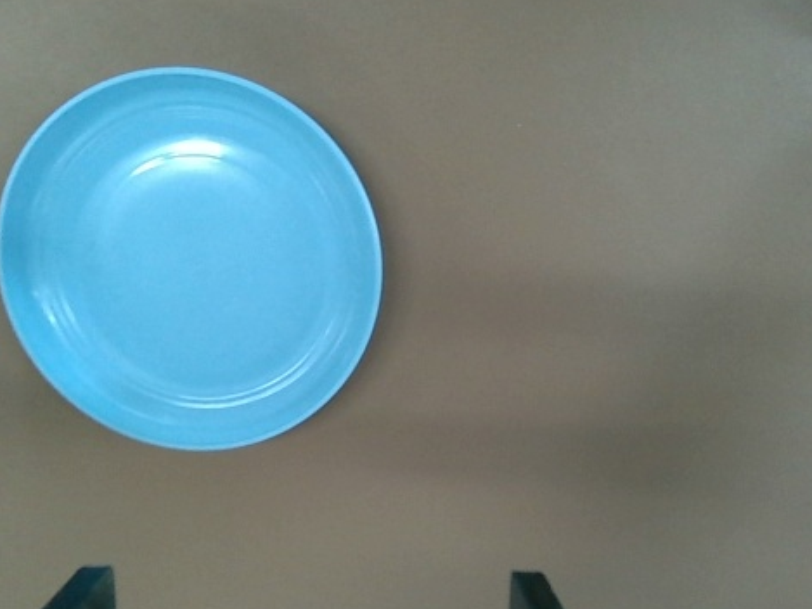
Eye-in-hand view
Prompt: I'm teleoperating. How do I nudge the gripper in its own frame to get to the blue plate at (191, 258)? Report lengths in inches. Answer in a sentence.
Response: The three-part move needed to put the fingertips on the blue plate at (191, 258) is 3.2 in left, 3.2 in up and 8.4 in forward.

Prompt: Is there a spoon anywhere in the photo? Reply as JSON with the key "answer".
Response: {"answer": "no"}

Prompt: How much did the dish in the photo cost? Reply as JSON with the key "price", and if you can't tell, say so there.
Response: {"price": "can't tell from the photo"}

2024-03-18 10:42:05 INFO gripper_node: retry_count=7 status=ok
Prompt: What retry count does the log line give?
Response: 7

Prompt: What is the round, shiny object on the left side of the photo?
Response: A blue plate

